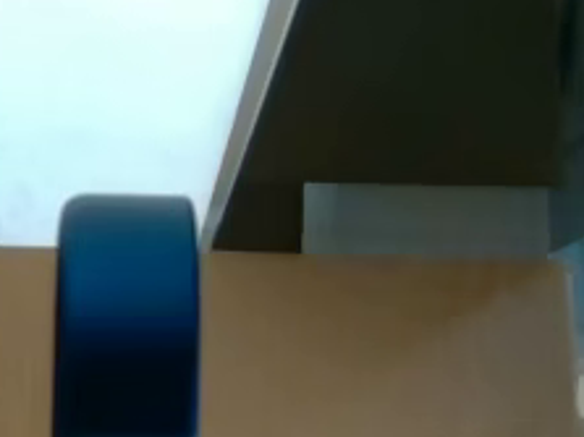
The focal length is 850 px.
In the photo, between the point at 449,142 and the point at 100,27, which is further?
the point at 449,142

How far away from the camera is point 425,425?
0.943 m

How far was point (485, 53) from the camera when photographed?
80.3 cm

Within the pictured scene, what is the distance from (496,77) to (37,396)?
558 millimetres

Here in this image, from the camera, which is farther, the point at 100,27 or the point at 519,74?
the point at 519,74

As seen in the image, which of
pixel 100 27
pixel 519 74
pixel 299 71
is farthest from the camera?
pixel 519 74

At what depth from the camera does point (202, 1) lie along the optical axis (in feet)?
1.509

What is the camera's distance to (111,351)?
0.219 feet

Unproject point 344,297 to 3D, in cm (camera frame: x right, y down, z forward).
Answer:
(5.3, 8.8, 97.3)

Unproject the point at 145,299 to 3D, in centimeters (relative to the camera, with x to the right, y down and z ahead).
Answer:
(-1.2, 0.7, 6.8)

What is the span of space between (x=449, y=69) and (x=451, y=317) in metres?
0.295

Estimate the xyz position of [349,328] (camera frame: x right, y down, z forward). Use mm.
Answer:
(59, 121, 964)

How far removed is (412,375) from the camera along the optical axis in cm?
95.6

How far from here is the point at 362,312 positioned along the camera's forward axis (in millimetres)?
970

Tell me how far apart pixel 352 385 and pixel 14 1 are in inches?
24.31

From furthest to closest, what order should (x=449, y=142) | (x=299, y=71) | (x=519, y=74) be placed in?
(x=449, y=142) → (x=519, y=74) → (x=299, y=71)

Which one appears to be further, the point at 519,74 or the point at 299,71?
the point at 519,74

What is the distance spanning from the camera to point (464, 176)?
0.971m

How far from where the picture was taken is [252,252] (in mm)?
980

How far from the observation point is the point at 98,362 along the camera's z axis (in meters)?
0.066

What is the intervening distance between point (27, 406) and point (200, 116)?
1.504 ft

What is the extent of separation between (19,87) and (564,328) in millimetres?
672

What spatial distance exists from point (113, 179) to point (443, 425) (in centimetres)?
45.5
